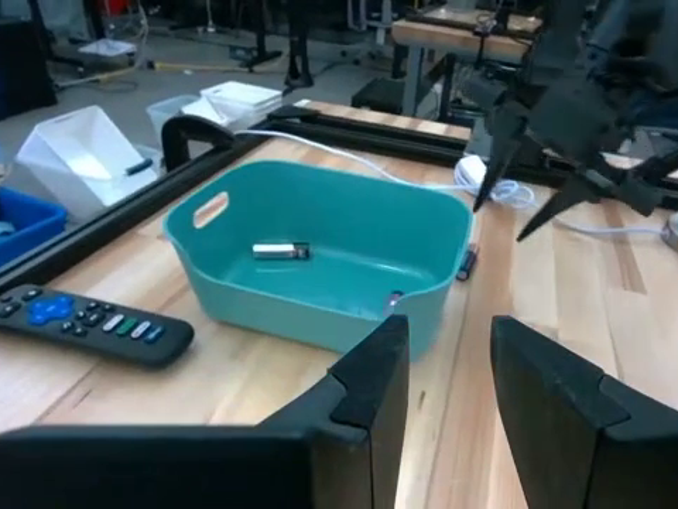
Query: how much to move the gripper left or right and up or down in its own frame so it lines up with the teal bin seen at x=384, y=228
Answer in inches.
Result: 1.3 inches to the left / 2.2 inches down
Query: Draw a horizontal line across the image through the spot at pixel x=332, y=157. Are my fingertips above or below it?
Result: below
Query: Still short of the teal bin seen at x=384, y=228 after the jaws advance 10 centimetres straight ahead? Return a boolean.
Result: true
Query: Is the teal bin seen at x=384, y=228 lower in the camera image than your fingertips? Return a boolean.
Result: false
